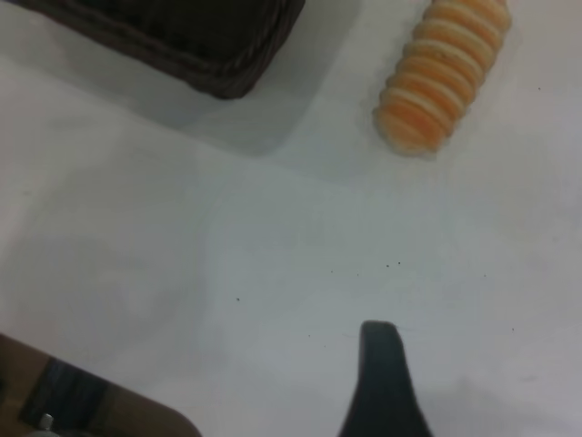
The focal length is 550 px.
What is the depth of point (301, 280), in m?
0.406
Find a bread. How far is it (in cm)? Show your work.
Location: (443, 73)
Edges: (403, 50), (478, 90)
Span in the image = √((478 - 403)² + (90 - 50)²) = 85 px
True span ≈ 6.3 cm
Depth = focal length × true span / span in the image = 550 × 6.3 / 85 = 40.8 cm
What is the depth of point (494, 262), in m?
0.398
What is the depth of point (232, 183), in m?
0.433
